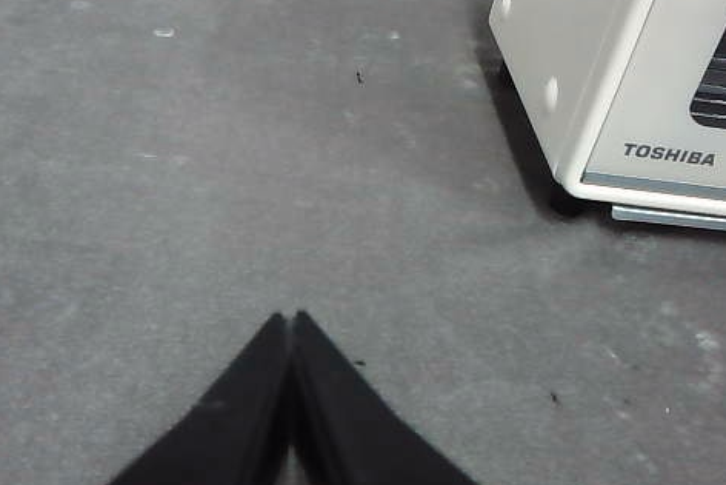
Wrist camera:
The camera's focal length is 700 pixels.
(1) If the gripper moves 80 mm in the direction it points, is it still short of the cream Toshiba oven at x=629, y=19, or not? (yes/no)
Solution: Yes
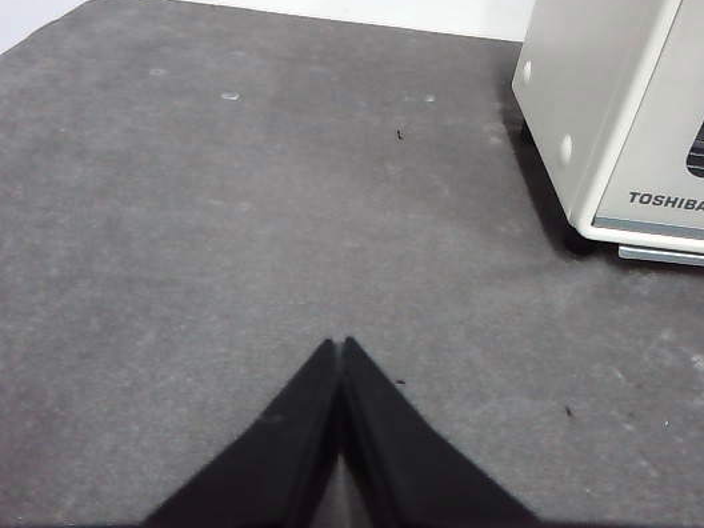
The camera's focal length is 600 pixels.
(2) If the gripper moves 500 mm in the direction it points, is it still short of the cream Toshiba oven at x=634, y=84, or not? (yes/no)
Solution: No
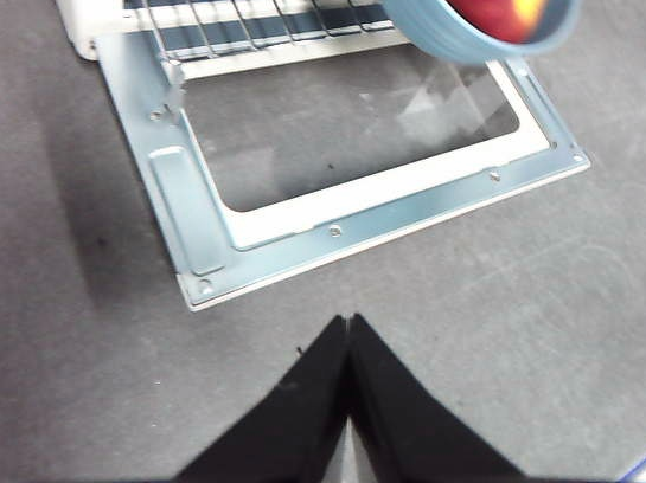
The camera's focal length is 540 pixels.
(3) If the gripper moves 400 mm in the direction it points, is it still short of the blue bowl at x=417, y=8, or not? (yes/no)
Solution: No
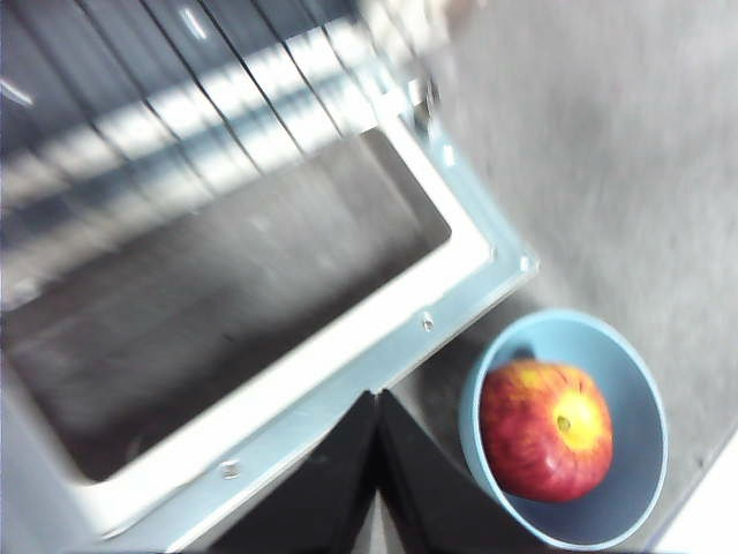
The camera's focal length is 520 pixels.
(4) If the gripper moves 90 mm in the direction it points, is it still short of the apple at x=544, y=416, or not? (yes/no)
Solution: Yes
